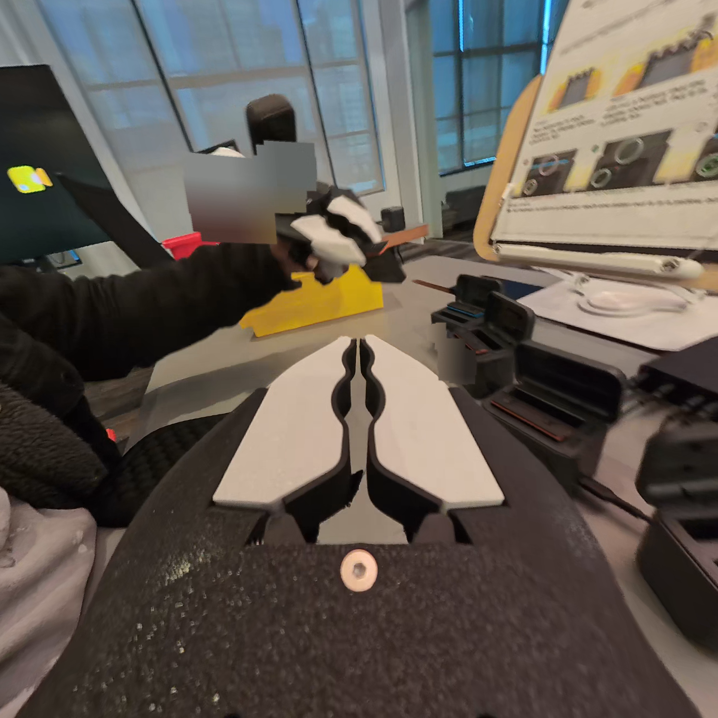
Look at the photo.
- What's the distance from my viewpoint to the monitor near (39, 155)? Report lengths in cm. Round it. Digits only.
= 190
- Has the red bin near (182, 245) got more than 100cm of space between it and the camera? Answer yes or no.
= no
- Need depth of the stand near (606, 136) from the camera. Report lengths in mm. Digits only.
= 327
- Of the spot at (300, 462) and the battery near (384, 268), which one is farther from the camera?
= battery near (384, 268)
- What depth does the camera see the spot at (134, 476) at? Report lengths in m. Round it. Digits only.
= 0.30
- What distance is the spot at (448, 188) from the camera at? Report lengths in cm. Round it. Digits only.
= 441
